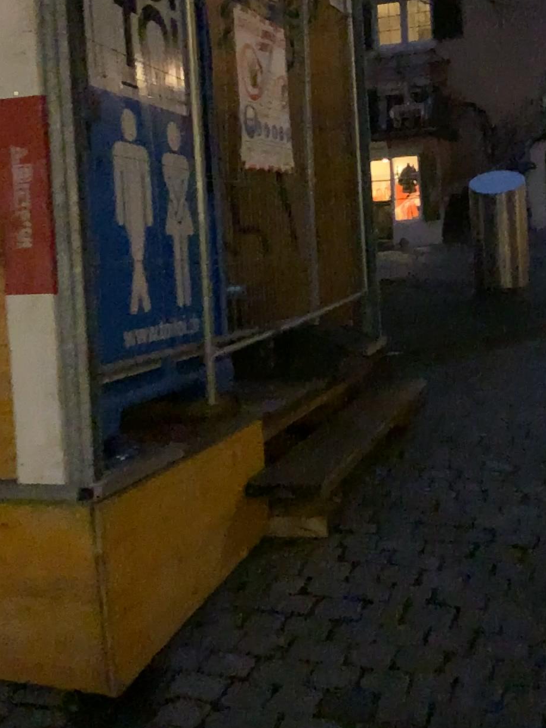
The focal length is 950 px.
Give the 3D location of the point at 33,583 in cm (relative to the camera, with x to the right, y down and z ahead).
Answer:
(-62, 57, 257)

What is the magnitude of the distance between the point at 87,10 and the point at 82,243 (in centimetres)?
69

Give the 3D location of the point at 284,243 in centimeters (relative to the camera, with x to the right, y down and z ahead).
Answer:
(5, -53, 412)

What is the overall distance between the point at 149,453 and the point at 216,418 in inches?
24.3

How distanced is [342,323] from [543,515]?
1587 millimetres

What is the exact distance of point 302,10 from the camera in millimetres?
4216

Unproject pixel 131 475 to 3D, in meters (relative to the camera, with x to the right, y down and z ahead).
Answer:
(-0.38, 0.30, 2.63)

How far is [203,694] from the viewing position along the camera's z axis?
8.28 feet

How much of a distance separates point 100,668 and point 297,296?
211 cm

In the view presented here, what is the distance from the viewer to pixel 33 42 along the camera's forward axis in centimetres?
239

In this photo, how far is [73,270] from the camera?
2.43 metres

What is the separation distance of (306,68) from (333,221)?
89 cm

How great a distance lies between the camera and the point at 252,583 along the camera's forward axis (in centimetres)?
314

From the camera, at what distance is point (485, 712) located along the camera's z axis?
2.38 m

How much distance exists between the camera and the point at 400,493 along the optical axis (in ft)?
12.6

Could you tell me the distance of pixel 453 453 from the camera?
4.30 metres

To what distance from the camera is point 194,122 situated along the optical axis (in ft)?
10.6
